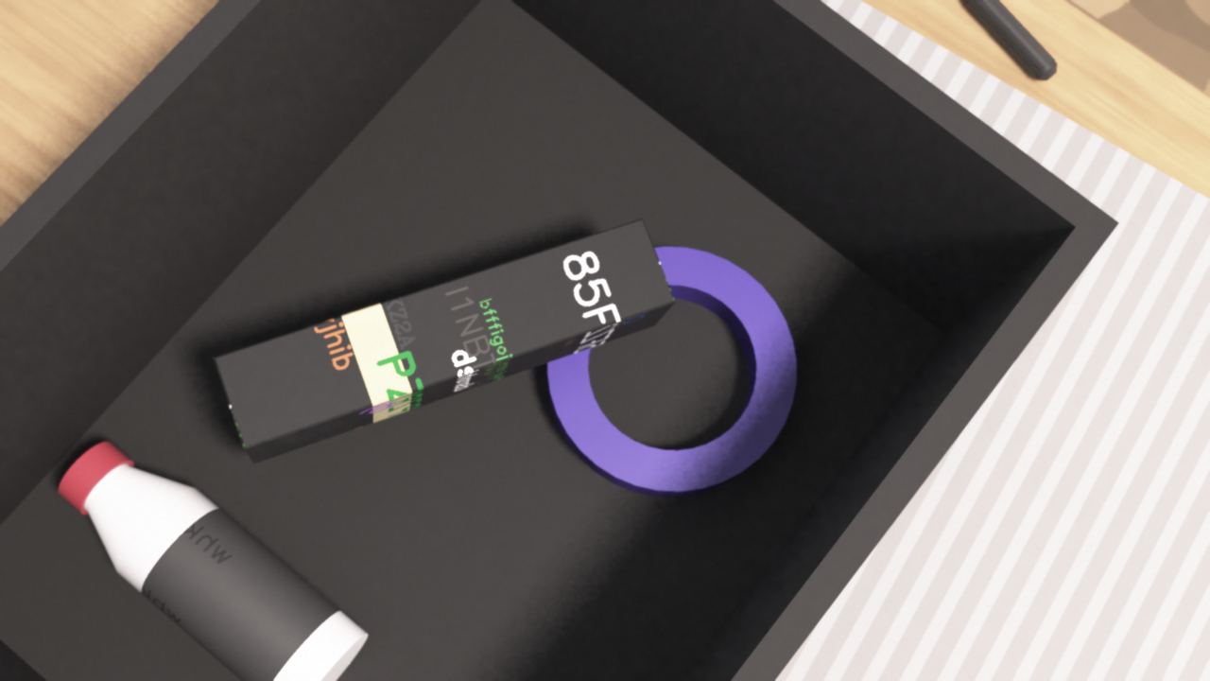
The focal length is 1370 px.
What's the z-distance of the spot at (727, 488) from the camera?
around 628 millimetres
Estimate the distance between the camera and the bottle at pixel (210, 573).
around 565 millimetres
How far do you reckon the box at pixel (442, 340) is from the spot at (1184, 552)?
around 356 millimetres
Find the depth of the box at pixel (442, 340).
around 556 millimetres
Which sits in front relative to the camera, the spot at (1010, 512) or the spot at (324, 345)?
the spot at (324, 345)
